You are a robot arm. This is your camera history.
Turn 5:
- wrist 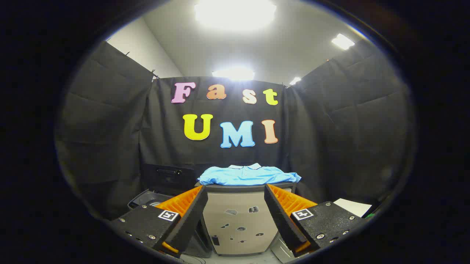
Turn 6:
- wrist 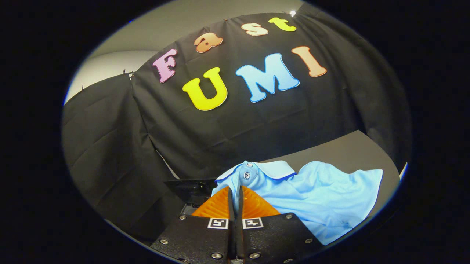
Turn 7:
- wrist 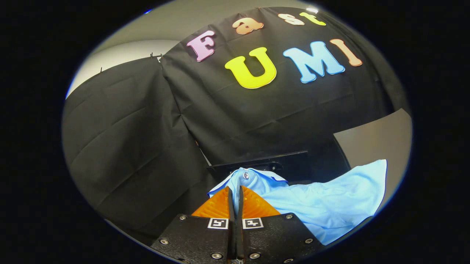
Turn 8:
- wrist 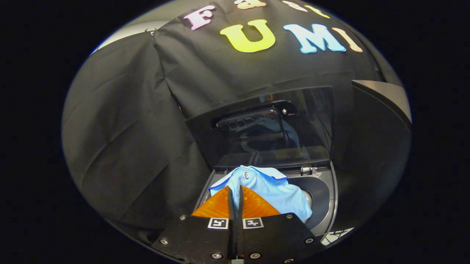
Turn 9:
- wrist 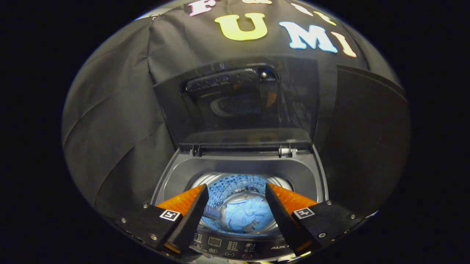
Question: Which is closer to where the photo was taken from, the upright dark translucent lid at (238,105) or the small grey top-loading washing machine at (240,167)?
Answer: the upright dark translucent lid

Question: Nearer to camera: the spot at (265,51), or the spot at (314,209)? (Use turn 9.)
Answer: the spot at (314,209)

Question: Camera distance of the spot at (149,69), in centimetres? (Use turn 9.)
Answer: 45.2 centimetres

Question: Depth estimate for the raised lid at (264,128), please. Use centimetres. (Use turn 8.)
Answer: 25.8 centimetres

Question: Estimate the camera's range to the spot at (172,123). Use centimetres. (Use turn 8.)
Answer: 64.6 centimetres

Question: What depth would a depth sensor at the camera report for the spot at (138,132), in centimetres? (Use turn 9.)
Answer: 46.9 centimetres

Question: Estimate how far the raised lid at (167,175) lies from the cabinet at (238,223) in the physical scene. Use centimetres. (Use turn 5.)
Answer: 50.1 centimetres

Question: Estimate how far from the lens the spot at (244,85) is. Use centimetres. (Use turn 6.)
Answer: 74.6 centimetres

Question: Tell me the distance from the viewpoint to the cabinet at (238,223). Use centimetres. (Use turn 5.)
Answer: 35.3 centimetres

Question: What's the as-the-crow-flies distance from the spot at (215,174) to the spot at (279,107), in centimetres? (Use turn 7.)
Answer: 61.2 centimetres

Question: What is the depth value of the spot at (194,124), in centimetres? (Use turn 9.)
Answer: 27.8 centimetres

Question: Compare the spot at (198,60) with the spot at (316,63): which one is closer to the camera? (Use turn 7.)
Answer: the spot at (316,63)

